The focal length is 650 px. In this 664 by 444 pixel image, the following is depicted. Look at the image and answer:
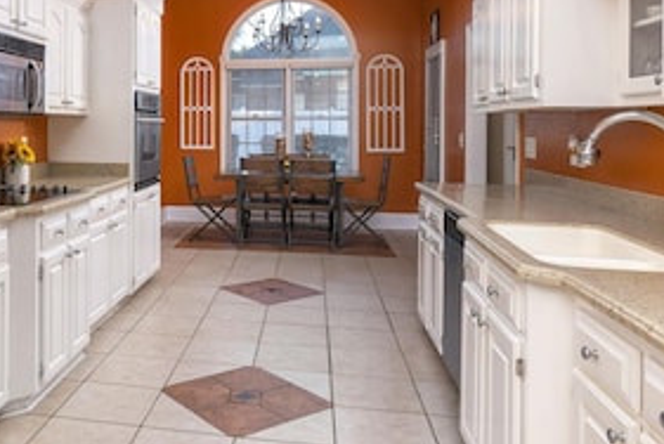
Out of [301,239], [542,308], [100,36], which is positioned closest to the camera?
[542,308]

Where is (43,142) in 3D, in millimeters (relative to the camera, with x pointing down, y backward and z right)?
(-531, -4169, -2000)

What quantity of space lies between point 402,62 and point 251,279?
392cm

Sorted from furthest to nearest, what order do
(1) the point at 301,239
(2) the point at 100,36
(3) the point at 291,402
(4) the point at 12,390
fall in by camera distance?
(1) the point at 301,239 > (2) the point at 100,36 > (3) the point at 291,402 > (4) the point at 12,390

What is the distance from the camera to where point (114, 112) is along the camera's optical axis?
4.26m

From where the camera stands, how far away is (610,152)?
328cm

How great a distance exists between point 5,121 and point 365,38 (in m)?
5.36

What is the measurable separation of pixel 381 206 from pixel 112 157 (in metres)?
3.98

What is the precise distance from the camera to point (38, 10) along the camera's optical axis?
317 cm

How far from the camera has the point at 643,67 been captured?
263 centimetres

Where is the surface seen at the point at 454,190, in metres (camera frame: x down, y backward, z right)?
(-0.20, -3.91, 0.64)

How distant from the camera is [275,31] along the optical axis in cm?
797

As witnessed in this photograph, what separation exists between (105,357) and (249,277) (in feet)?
6.80

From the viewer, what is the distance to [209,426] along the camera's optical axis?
2860 millimetres

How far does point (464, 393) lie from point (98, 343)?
2040 millimetres

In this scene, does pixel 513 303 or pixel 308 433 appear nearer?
pixel 513 303

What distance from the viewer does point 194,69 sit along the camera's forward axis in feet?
26.3

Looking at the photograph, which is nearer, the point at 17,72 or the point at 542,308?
the point at 542,308

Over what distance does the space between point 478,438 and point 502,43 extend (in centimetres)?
195

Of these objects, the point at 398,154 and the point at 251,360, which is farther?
the point at 398,154

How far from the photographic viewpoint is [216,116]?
813cm

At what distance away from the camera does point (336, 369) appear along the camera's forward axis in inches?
143

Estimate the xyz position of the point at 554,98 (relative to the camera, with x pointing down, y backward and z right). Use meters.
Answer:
(-0.54, -2.92, 0.88)
